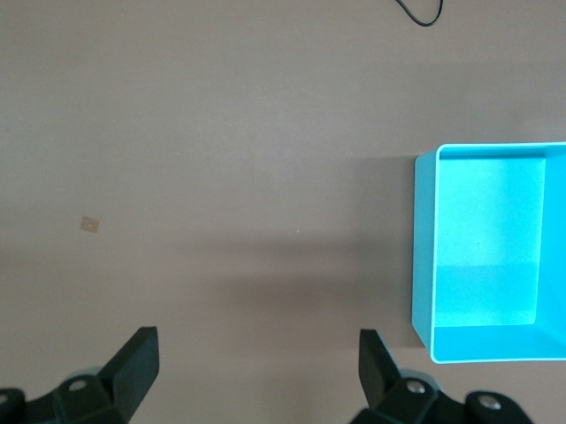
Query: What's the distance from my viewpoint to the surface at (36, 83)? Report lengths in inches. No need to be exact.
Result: Estimated at 22 inches.
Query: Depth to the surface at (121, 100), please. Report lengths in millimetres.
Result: Close to 557 millimetres.
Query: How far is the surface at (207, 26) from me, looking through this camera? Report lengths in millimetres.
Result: That's 547 millimetres.
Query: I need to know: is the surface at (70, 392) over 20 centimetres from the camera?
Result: No
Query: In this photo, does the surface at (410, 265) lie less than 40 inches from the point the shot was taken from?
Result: Yes
